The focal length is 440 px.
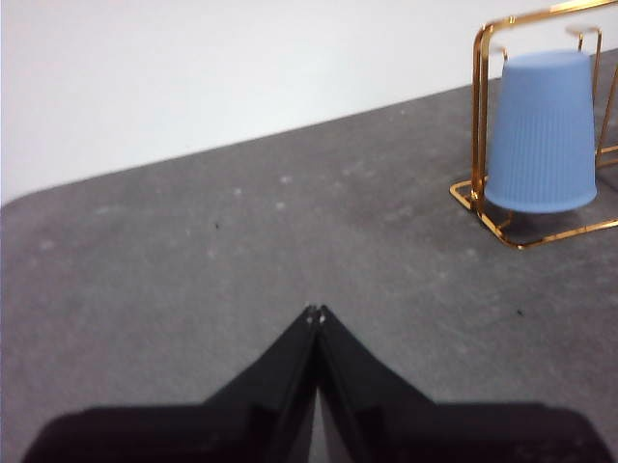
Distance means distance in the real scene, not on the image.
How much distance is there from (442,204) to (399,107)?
333mm

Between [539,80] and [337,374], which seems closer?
[337,374]

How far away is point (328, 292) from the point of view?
14.57 inches

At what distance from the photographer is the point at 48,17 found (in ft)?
2.01

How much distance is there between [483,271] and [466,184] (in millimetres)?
151

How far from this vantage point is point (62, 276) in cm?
46.9

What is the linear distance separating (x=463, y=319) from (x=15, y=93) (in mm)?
694

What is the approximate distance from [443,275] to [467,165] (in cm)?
20.8

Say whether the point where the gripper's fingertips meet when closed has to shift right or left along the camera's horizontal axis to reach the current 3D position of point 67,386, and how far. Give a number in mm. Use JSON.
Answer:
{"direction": "left", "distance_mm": 188}

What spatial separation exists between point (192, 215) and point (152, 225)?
50 millimetres

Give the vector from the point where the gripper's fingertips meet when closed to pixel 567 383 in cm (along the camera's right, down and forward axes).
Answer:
(15.0, 6.3, 13.0)

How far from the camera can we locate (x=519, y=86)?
1.029 feet

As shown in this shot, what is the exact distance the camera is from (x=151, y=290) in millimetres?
418

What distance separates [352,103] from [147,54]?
33.3 centimetres

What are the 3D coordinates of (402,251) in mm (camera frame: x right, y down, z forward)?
(79, 18, 401)

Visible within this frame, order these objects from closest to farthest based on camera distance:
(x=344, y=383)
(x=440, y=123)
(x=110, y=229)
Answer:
(x=344, y=383)
(x=110, y=229)
(x=440, y=123)

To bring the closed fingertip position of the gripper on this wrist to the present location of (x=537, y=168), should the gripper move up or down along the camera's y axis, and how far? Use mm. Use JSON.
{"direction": "up", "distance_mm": 74}

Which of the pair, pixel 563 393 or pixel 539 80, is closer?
pixel 563 393

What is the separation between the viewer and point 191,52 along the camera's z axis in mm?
669

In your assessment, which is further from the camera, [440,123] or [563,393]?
[440,123]

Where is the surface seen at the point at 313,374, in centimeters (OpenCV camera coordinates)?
(-0.1, 3.8, 11.6)

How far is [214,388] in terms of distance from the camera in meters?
0.31

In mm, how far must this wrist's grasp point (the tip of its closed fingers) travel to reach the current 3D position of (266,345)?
211

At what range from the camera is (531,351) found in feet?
0.94

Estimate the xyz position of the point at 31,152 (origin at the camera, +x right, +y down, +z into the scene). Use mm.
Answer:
(-446, -124, 690)

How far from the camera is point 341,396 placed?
0.08 meters

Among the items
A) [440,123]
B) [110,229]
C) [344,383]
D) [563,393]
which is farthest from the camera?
[440,123]
